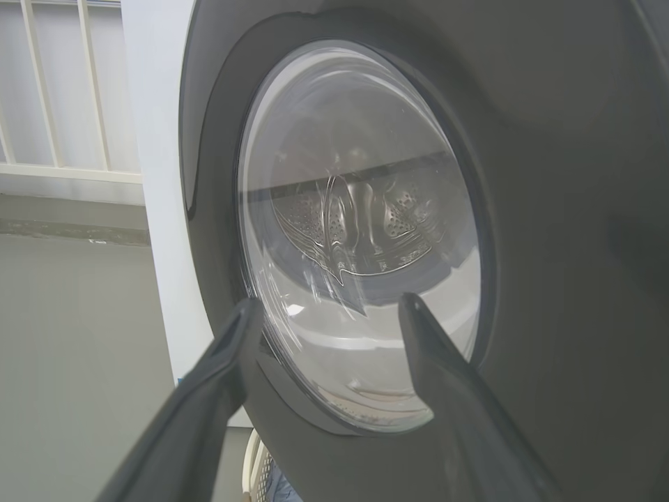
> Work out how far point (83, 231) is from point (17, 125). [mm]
About 384 millimeters
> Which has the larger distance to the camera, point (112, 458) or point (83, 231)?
Point (83, 231)
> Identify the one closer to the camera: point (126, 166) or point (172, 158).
Point (172, 158)
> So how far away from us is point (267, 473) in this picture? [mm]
About 491 millimeters
